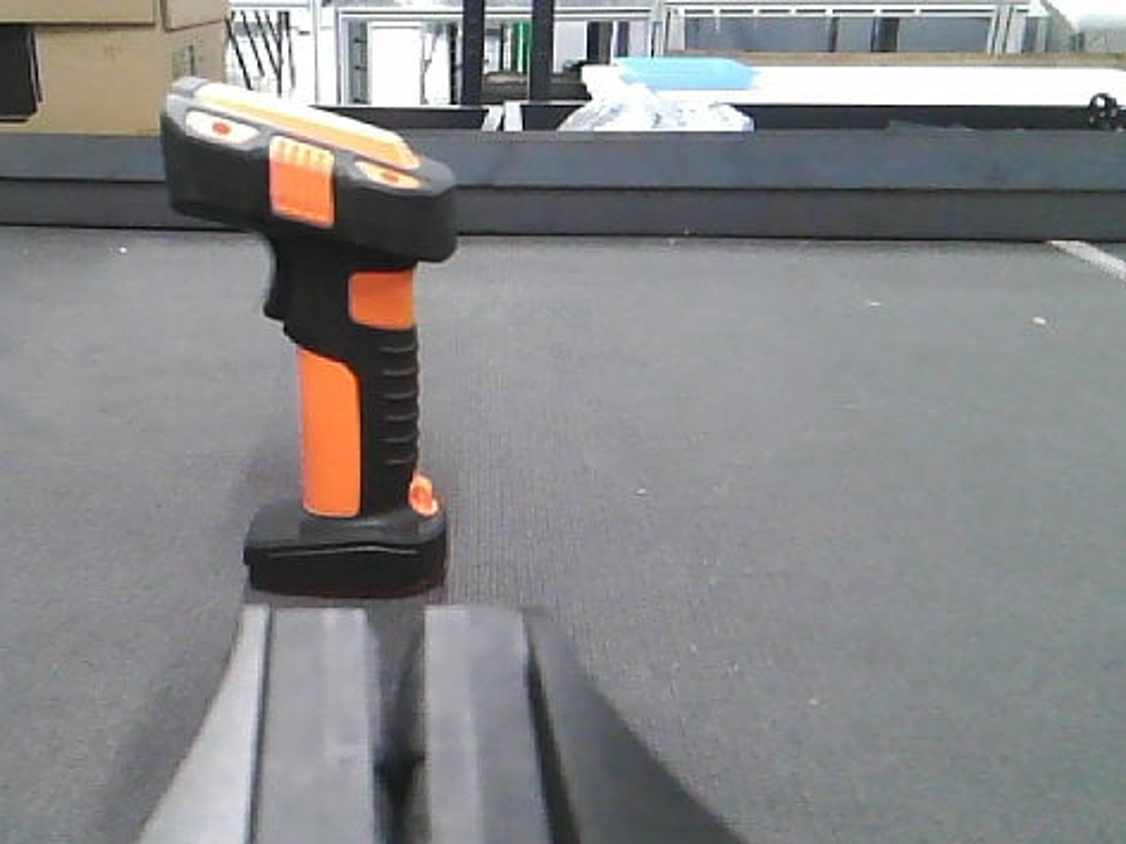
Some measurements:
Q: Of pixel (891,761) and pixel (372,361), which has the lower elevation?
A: pixel (891,761)
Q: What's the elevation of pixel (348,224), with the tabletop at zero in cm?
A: 14.5 centimetres
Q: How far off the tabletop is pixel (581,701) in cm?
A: 17.6 centimetres
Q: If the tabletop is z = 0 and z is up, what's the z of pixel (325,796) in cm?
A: 17.7 centimetres
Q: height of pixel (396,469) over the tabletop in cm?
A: 4.8 centimetres
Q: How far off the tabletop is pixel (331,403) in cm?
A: 7.5 centimetres
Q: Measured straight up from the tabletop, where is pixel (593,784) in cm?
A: 17.7 centimetres
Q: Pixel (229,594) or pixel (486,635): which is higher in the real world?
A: pixel (486,635)
